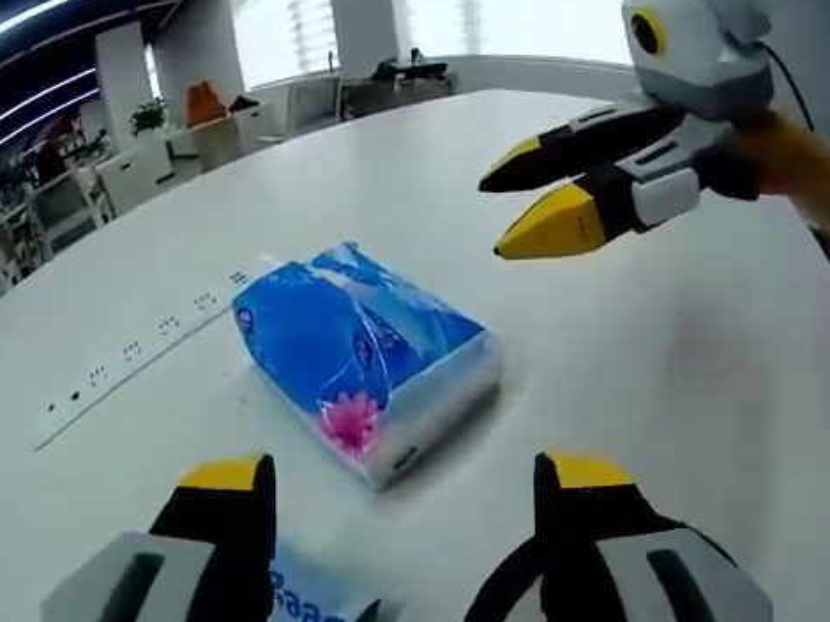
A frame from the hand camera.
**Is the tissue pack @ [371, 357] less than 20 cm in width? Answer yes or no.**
yes

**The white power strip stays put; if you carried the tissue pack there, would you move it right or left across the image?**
left

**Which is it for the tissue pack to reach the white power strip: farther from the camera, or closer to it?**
farther

